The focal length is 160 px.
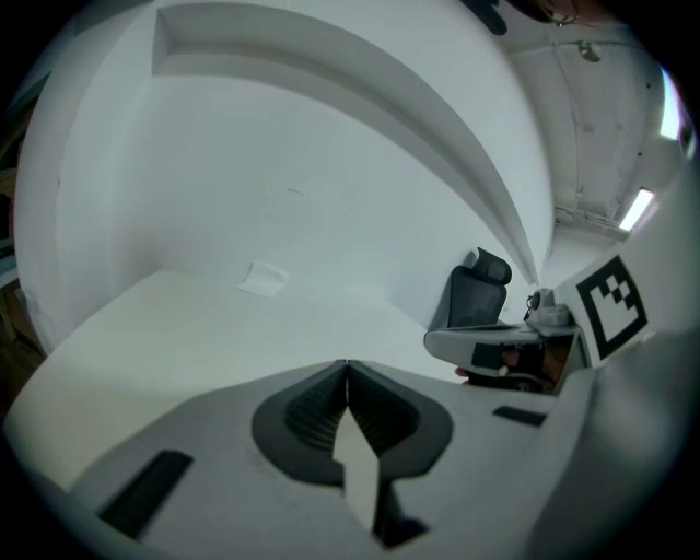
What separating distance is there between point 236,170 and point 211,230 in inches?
6.71

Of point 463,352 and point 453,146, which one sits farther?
point 453,146

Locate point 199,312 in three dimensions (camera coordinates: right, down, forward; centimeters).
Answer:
(-28.6, 6.2, 24.7)

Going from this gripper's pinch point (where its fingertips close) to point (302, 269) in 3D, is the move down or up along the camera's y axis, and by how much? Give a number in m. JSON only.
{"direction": "up", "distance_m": 0.084}

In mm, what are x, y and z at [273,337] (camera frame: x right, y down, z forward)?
(-137, 105, 273)

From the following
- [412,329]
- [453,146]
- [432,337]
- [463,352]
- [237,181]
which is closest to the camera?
[463,352]

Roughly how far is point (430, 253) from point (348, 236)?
1.361 ft

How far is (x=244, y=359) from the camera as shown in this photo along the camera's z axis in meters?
0.20

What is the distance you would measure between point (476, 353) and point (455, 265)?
88.2 centimetres

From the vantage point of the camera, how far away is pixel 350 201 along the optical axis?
48.2 centimetres

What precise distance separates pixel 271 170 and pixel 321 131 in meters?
0.18

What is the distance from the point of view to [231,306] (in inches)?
12.05

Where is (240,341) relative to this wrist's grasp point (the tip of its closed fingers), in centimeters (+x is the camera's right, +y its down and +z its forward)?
(-18.6, 4.8, 12.0)

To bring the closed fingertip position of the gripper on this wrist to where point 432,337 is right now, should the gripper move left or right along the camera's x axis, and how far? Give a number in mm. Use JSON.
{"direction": "right", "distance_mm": 73}

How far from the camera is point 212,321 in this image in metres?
0.24

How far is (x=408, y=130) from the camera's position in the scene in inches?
18.27

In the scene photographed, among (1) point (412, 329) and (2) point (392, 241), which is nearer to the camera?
(1) point (412, 329)

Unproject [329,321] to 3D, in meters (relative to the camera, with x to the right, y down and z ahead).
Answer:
(-0.048, 0.100, 0.387)

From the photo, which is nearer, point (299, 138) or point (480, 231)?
point (299, 138)

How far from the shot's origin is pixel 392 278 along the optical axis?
0.65 meters

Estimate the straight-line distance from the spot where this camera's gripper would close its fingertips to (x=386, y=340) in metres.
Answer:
0.29

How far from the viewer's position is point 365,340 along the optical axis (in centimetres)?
35.5

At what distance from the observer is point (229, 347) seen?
210mm

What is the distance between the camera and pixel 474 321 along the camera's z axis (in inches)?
33.67

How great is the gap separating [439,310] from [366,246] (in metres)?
0.65

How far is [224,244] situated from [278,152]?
0.937ft

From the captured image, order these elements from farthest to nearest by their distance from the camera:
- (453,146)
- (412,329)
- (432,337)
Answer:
(453,146) > (412,329) > (432,337)
